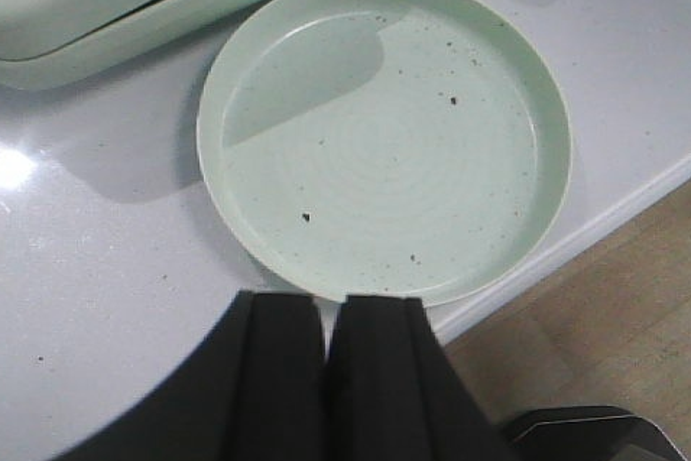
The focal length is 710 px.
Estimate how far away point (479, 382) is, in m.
1.061
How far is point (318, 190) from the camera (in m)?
0.359
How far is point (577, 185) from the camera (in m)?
0.371
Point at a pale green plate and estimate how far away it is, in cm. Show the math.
Location: (385, 133)
Opposite edges: (198, 130), (570, 147)
Apparent size = sqrt((570 - 198)^2 + (147 - 130)^2) = 372 px
True size: about 18.7 cm
Depth = focal length * true size / apparent size = 710 * 18.7 / 372 = 35.7 cm
